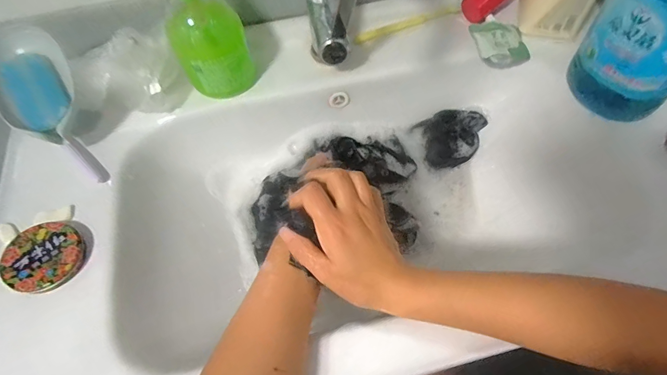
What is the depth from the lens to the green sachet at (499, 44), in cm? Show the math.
Edge pixels: (469, 26), (529, 59)
Physical size across the line of sight ≈ 9.4 cm
Apparent size = √((529 - 469)² + (59 - 26)²) = 68 px
Focal length ≈ 360 px
Distance = focal length × physical size / apparent size = 360 × 9.4 / 68 = 49.8 cm
